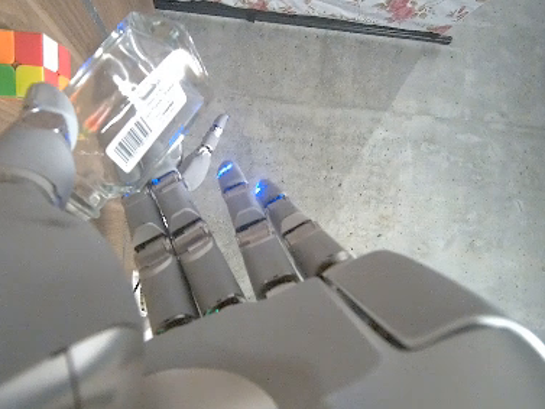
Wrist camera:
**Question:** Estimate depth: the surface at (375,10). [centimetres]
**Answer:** About 95.2 centimetres.

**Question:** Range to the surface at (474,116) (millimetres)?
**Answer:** About 1157 millimetres.

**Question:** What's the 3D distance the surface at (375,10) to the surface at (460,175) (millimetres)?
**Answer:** About 534 millimetres.

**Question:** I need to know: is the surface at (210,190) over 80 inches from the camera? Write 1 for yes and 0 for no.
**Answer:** 0

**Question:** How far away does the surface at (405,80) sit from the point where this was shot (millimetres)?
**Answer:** About 1114 millimetres.

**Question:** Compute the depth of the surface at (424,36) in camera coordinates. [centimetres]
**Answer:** About 109.3 centimetres.

